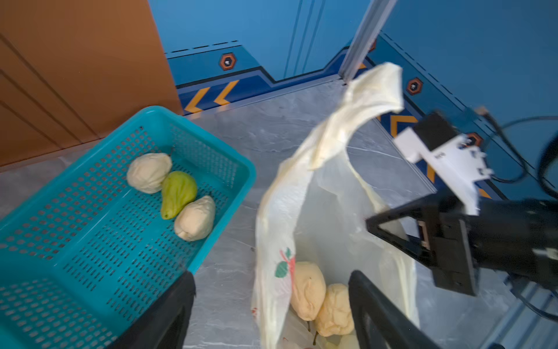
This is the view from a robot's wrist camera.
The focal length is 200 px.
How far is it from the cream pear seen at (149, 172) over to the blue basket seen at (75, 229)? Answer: ~6.0in
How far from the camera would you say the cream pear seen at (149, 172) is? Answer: ~14.6in
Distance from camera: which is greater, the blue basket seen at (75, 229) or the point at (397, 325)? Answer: the blue basket seen at (75, 229)
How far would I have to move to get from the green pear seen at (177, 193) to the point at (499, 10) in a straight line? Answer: ~28.2in
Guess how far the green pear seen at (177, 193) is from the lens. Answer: ~14.5in
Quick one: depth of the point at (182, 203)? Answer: ~14.6in
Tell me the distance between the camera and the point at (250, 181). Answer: ~14.0in
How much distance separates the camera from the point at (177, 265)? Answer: ~14.4in
